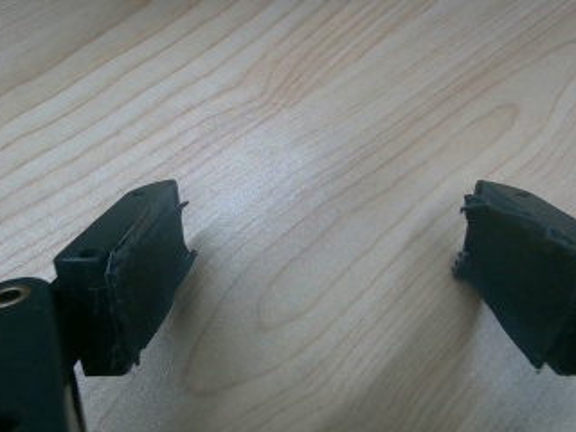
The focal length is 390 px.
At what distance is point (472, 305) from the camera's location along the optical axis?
9.9 centimetres

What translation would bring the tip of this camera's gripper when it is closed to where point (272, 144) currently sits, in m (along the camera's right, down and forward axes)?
(-0.017, -0.024, 0.008)

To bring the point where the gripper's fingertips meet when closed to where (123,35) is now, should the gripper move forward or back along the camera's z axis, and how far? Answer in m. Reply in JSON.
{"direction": "forward", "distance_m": 0.028}

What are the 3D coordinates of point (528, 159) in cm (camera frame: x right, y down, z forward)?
(7.3, -1.7, 11.6)

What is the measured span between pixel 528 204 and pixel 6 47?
168 millimetres

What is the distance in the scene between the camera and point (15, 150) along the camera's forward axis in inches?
4.72

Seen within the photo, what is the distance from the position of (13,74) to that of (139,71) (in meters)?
0.042

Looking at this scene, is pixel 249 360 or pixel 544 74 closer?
pixel 249 360

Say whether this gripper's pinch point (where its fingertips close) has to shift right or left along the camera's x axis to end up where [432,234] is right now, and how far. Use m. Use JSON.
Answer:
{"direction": "right", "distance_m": 0.028}

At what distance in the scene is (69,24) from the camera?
0.142 m

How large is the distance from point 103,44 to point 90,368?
4.57 inches

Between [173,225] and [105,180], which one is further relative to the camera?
[105,180]

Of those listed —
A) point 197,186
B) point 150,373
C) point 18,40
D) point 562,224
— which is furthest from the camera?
point 18,40

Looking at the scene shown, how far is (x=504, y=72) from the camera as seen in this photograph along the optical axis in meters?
0.130

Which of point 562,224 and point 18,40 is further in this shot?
point 18,40

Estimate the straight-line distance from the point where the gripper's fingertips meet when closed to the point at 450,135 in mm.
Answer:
47

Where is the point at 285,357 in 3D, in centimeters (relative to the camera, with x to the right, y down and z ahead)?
(-0.1, 3.4, 9.5)

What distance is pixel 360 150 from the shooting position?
0.388ft

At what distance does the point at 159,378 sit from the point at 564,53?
16.5 cm

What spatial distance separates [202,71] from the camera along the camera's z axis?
0.132 m

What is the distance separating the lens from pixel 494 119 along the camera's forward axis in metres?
0.122

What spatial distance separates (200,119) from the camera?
12.4 centimetres

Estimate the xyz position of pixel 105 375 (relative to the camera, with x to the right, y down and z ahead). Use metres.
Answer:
(-0.031, 0.027, 0.067)

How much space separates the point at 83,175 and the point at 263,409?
8.3 centimetres

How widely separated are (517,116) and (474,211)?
0.201ft

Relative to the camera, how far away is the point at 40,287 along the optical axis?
62 mm

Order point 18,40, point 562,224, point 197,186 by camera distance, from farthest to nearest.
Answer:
point 18,40 → point 197,186 → point 562,224
